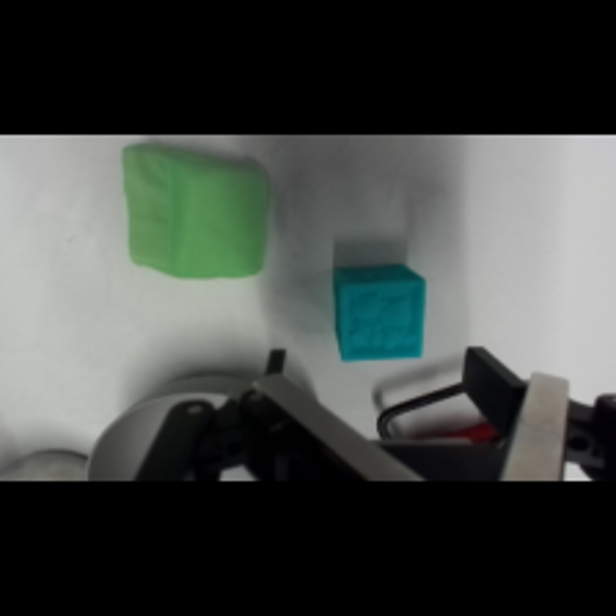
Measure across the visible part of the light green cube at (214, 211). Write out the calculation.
Real span ≈ 9.1 cm
Edges: (130, 211), (268, 211)
Apparent span = 268 - 130 = 138 px
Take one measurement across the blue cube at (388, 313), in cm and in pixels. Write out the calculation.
Real span ≈ 5.8 cm
Edges: (336, 313), (424, 313)
Apparent span = 424 - 336 = 88 px
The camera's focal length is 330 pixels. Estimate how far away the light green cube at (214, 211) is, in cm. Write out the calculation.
Distance = focal length * real span / apparent span = 330 * 9.1 / 138 = 21.8 cm
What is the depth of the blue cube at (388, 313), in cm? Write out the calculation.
Distance = focal length * real span / apparent span = 330 * 5.8 / 88 = 21.8 cm
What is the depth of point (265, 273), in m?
0.254
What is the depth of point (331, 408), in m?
0.291
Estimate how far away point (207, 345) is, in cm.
27.1
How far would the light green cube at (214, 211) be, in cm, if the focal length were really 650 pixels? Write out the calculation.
Distance = focal length * real span / apparent span = 650 * 9.1 / 138 = 42.9 cm
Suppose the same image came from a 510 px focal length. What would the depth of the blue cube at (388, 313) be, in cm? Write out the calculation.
Distance = focal length * real span / apparent span = 510 * 5.8 / 88 = 33.6 cm
